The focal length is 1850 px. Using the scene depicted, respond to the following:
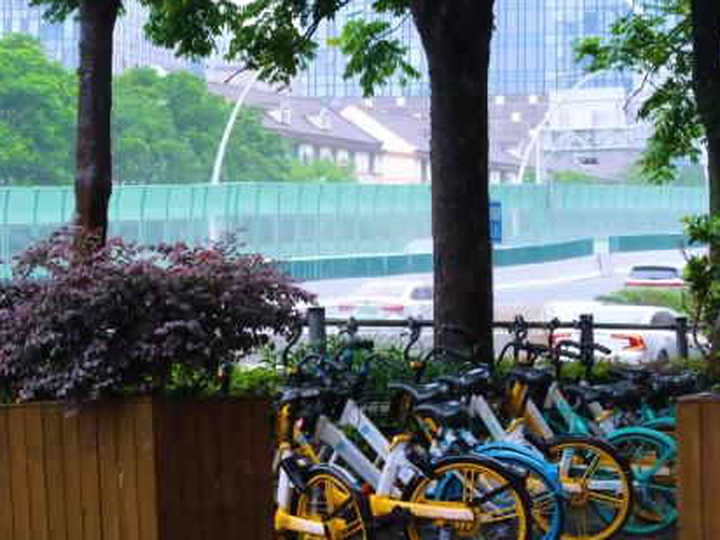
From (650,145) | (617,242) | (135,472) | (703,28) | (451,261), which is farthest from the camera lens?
(617,242)

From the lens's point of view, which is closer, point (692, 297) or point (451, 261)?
point (692, 297)

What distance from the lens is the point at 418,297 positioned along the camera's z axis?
2383 inches

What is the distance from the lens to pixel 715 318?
21.8 ft

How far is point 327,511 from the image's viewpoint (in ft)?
26.6

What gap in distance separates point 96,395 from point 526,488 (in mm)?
2393

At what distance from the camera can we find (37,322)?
23.0 feet

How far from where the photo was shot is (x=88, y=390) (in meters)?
6.87

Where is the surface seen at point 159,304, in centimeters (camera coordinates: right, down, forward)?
(-76, 13, 699)

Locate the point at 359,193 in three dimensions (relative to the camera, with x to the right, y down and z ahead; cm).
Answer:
(-3, -236, 5670)

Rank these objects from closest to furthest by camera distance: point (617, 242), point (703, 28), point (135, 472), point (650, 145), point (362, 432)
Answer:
point (135, 472) → point (362, 432) → point (703, 28) → point (650, 145) → point (617, 242)

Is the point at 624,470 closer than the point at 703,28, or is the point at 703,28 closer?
the point at 624,470

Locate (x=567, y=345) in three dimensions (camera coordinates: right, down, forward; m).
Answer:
(1.34, 0.49, 12.03)

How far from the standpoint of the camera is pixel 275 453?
8.38 m

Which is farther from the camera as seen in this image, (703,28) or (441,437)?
(703,28)

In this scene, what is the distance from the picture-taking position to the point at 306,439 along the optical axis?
852 centimetres

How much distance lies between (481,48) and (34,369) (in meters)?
7.61

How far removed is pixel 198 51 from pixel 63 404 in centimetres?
1254

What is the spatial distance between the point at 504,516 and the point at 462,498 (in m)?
0.23

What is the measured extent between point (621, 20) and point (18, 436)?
20.9 m

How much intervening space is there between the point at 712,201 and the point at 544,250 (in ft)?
175

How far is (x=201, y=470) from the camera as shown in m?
6.98

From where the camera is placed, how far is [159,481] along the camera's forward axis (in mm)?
6763
